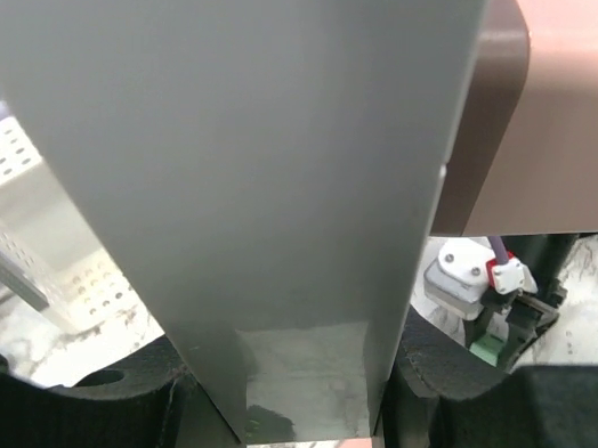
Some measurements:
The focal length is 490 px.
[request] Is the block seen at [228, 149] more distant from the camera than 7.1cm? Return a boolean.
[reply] False
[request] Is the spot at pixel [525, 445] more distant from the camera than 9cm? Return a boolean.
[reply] False
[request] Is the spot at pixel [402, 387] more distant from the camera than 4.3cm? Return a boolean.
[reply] True
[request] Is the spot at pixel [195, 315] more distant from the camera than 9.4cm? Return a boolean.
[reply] False
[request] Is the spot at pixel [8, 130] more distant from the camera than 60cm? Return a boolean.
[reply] False
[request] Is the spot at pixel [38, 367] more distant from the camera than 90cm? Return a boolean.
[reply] False
